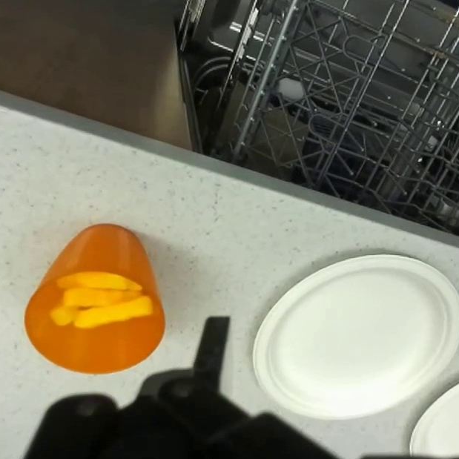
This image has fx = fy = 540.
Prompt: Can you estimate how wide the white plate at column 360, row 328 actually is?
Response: Probably around 0.182 m.

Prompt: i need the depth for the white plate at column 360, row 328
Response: I'd estimate 0.462 m.

